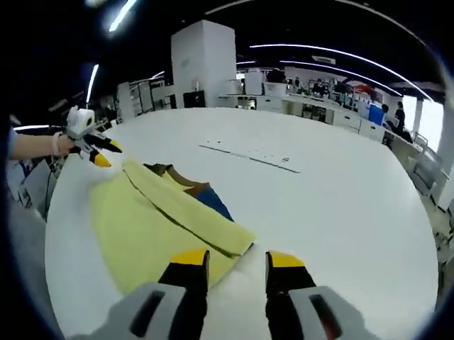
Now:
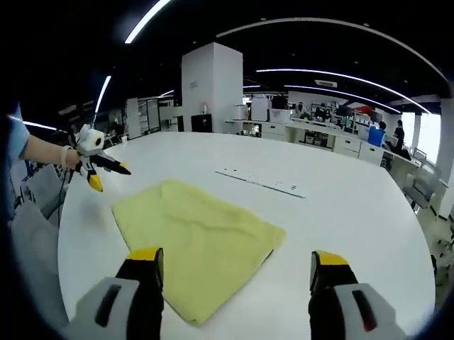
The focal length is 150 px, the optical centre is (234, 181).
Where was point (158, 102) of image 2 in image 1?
[150, 84]
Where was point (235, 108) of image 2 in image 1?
[229, 83]
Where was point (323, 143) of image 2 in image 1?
[322, 118]
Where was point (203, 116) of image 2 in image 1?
[196, 93]
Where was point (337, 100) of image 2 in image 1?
[335, 77]
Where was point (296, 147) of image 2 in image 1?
[291, 119]
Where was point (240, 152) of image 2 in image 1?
[229, 125]
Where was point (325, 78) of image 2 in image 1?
[323, 55]
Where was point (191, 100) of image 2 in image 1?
[183, 78]
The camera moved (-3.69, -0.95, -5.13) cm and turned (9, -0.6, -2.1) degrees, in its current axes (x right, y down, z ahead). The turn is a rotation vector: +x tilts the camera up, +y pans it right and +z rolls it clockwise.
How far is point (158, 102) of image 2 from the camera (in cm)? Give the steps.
Match in image 1: (150, 84)
Lens distortion: too large to triangulate
Estimated depth: about 521.7 cm
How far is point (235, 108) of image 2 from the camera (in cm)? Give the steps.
Match in image 1: (229, 83)
Lens distortion: too large to triangulate
Estimated depth: about 247.0 cm
